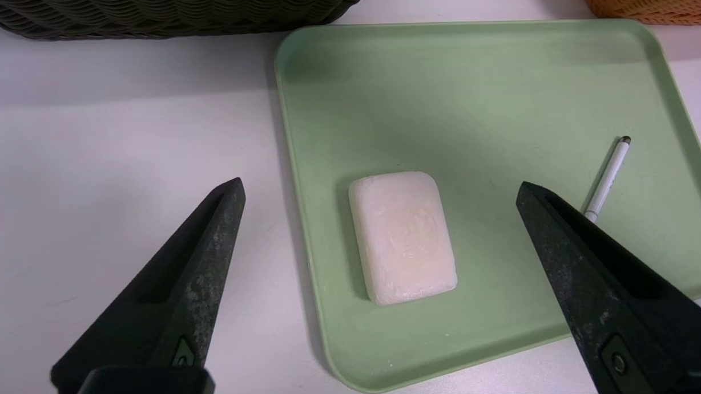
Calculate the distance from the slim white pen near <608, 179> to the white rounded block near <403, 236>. 20.5 centimeters.
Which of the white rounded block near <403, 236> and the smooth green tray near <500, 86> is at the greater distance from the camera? The smooth green tray.
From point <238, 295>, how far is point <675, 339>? 22.2 centimeters.
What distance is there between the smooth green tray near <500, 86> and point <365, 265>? 20.6 centimeters.
